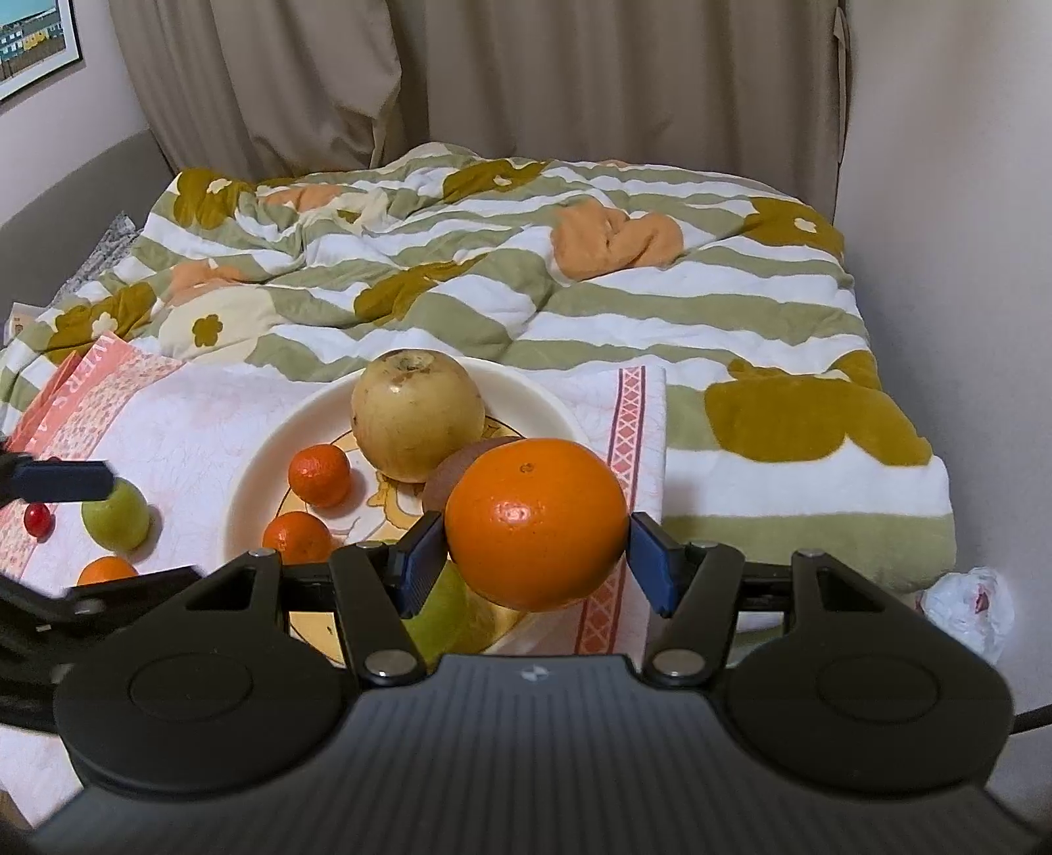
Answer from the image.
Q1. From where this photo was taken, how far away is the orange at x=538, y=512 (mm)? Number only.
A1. 121

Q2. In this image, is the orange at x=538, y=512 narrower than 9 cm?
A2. Yes

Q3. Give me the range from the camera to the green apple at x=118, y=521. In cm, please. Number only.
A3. 22.1

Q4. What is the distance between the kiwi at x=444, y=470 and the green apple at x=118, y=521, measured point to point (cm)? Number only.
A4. 22.6

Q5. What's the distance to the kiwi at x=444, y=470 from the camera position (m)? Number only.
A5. 0.219

